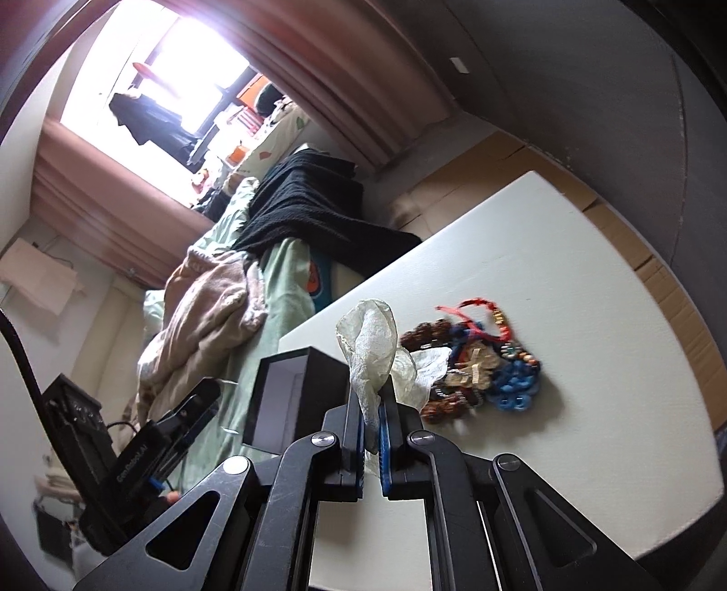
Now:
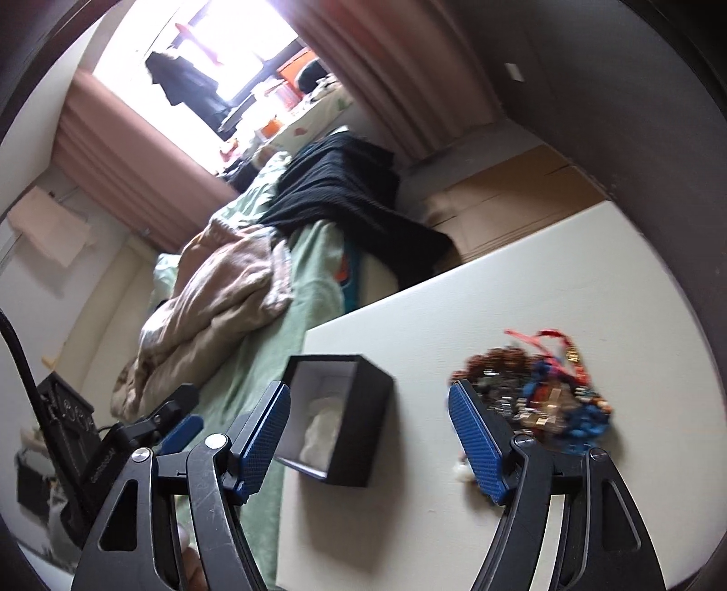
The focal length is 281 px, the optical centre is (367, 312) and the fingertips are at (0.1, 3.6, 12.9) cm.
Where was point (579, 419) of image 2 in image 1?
[508, 374]
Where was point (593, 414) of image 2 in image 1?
[520, 368]
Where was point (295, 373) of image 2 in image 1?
[267, 374]
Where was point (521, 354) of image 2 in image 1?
[444, 324]
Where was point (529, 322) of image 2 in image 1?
[459, 295]
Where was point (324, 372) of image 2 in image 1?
[293, 370]
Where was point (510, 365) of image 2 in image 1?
[435, 335]
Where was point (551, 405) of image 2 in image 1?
[474, 365]
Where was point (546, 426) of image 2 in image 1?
[472, 384]
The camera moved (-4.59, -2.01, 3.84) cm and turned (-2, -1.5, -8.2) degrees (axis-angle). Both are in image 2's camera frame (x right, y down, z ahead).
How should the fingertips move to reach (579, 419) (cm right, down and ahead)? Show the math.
Same point in image 1: (508, 374)
Lens distortion: too large to triangulate
Depth by eye ≈ 13.7 cm
Right of the camera ≈ 14.1 cm
Down from the camera ≈ 7.1 cm
From the fingertips = (right, down, depth) - fingertips = (14.1, 7.1, 13.7) - (0.1, 3.6, 12.9) = (14.0, 3.5, 0.8) cm
Between the fingers? no
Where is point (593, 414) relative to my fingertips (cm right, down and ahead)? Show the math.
Same point in image 1: (520, 368)
Lens distortion: too large to triangulate
Depth by eye ≈ 13.2 cm
Right of the camera ≈ 15.0 cm
Down from the camera ≈ 6.8 cm
From the fingertips = (right, down, depth) - fingertips = (15.0, 6.8, 13.2) - (0.1, 3.6, 12.9) = (14.9, 3.2, 0.3) cm
Between the fingers? no
